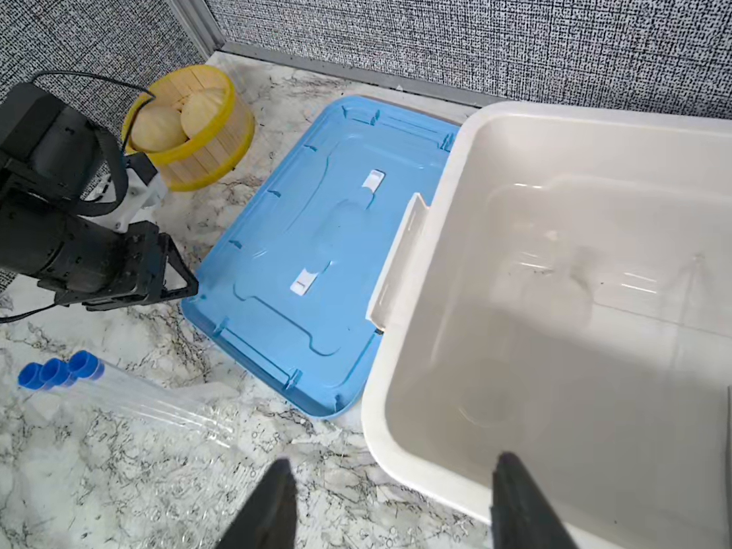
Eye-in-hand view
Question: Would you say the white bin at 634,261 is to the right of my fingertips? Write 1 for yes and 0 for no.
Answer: 1

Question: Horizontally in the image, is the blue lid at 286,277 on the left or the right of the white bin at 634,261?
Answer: left

